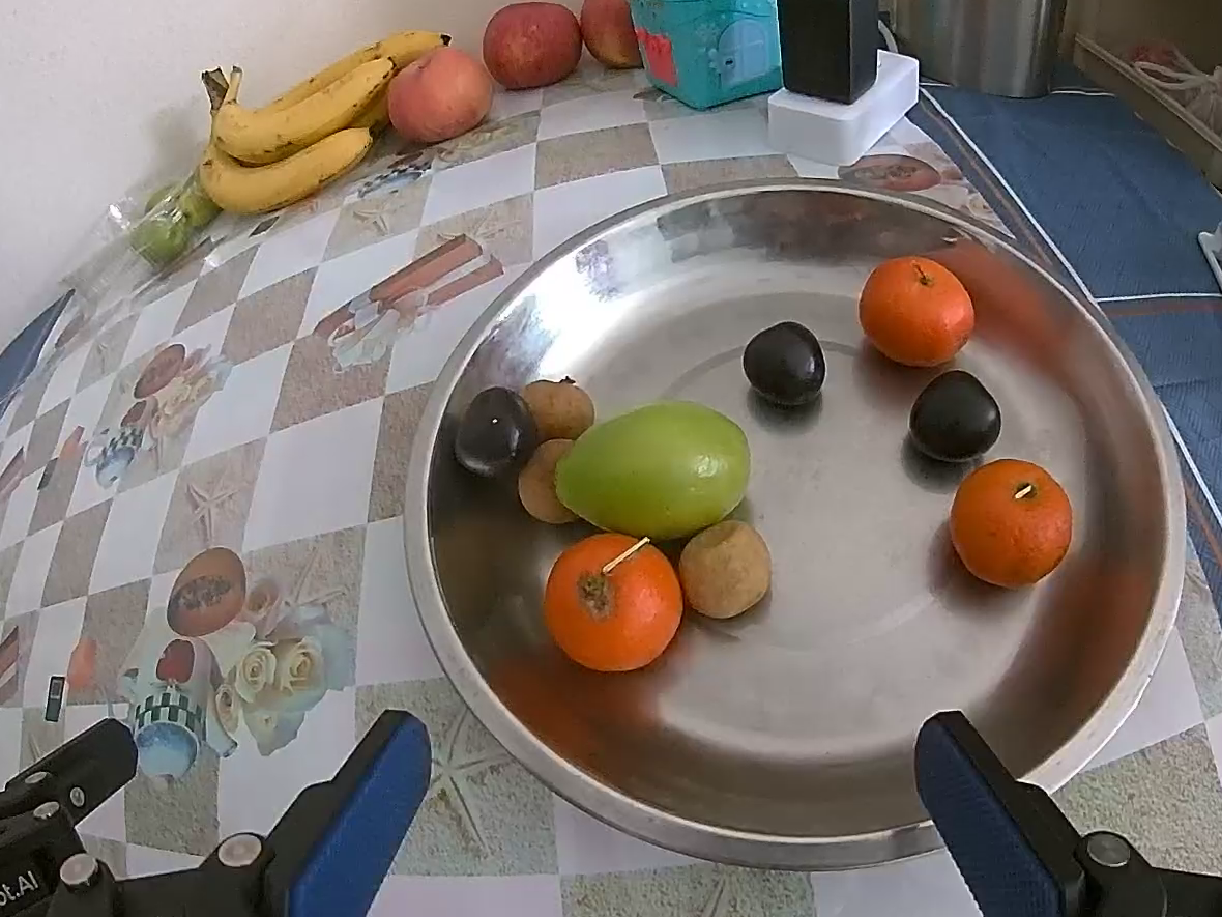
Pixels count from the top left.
1. Is the breadth of the green mango at <668, 468> smaller than 0.6 inches?
No.
2. The green mango at <668, 468>, length end to end?
I'd say 2.1 inches.
3. What's the z-distance of the teal box from the camera?
It's 10.0 inches away.
